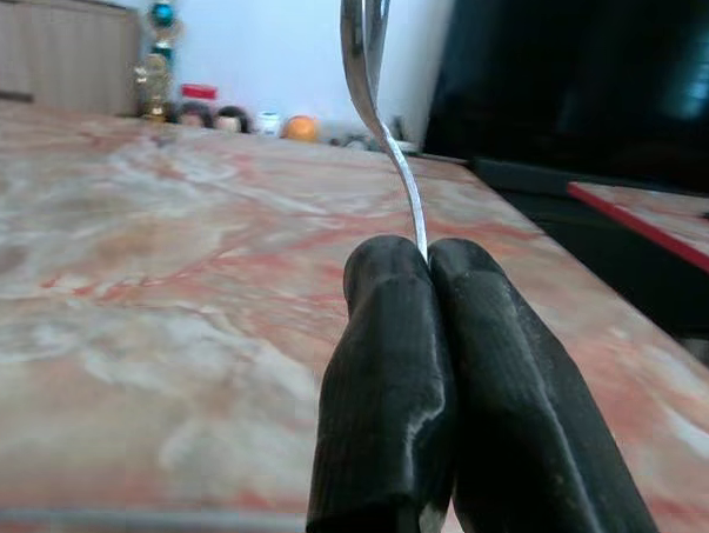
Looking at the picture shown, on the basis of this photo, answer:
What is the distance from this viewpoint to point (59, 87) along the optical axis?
96.3 centimetres

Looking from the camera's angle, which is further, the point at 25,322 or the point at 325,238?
the point at 325,238

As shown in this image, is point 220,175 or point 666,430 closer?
point 666,430

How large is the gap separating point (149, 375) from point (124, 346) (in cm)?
3.1

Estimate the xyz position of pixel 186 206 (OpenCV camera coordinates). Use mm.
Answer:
(-169, -60, 476)

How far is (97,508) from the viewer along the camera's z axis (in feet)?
0.576

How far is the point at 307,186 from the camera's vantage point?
60.3 cm

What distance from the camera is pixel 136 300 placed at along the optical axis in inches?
12.05

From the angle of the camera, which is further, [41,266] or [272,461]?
[41,266]

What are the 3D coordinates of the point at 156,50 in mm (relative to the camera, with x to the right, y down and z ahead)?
(-583, -637, 1388)

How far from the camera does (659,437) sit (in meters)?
0.263

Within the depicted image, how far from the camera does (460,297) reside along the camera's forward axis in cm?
7.5

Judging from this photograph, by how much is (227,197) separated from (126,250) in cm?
17.1

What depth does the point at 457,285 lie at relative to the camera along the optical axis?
78 mm

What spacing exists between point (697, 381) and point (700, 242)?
441mm

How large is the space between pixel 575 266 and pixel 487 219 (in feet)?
0.447

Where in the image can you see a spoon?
(374,67)

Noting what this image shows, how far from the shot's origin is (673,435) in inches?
10.47
